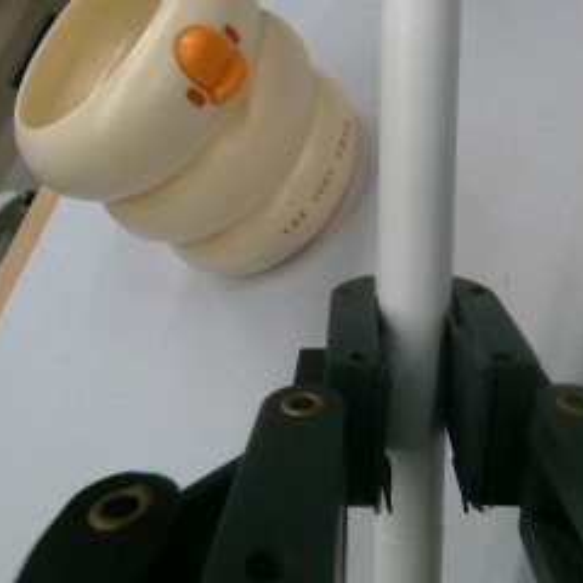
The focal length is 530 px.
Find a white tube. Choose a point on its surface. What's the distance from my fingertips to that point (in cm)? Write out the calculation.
Where the fingertips would meet: at (397, 326), depth ≈ 11.4 cm
White tube: at (419, 489), depth ≈ 9.3 cm
Forward = object depth - fingertip depth = 9.3 - 11.4 = -2.1 cm
Right of the fingertips ≈ 0.2 cm
Down from the fingertips ≈ 2.8 cm
Total distance = √(forward² + right² + down²) = √((-2.1)² + 0.2² + 2.8²) = 3.5 cm
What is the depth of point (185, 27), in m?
0.151
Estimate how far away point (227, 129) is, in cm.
17.3
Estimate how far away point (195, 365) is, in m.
0.236
